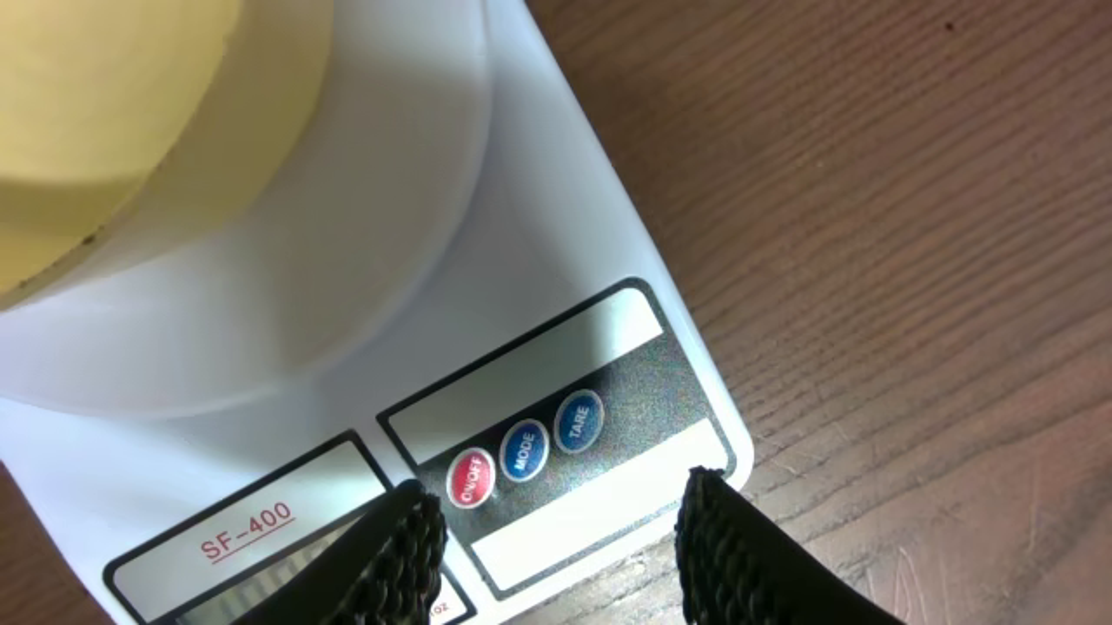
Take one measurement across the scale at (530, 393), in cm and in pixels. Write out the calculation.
True span ≈ 15.2 cm
Edges: (80, 579), (642, 228)
Span in pixels = √((642 − 80)² + (579 − 228)²) = 663 px
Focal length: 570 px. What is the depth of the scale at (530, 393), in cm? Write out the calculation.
Depth = focal length × true span ÷ span in pixels = 570 × 15.2 ÷ 663 = 13.1 cm
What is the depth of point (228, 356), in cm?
12.0
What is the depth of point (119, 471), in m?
0.126
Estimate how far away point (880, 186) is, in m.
0.148
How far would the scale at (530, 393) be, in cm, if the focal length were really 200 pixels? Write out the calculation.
Depth = focal length × true span ÷ span in pixels = 200 × 15.2 ÷ 663 = 4.6 cm
